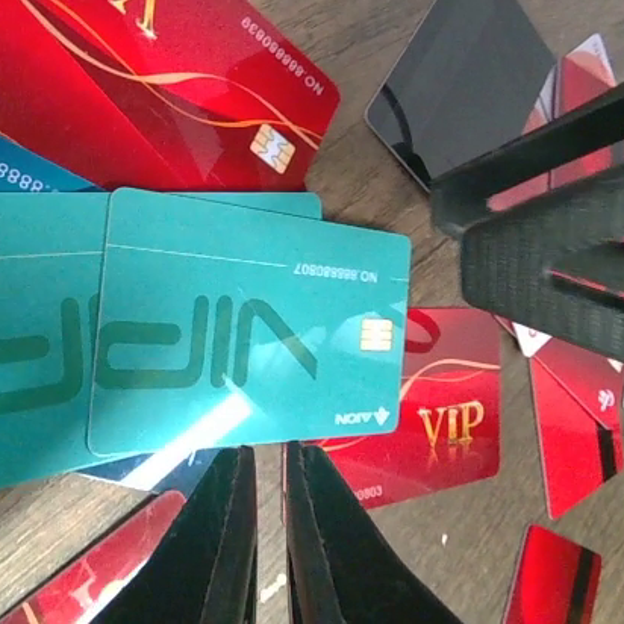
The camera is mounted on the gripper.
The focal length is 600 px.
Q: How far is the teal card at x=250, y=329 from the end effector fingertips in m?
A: 0.047 m away.
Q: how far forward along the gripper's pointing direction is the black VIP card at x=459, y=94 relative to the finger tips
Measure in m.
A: 0.120 m or so.
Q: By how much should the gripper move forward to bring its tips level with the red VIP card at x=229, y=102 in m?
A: Roughly 0.070 m ahead of the tips.
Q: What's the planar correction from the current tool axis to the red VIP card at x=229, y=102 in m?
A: You'd go 0.010 m left and 0.048 m up.
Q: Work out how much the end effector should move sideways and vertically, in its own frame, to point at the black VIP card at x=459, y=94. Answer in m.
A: It's 0.060 m right and 0.042 m up.
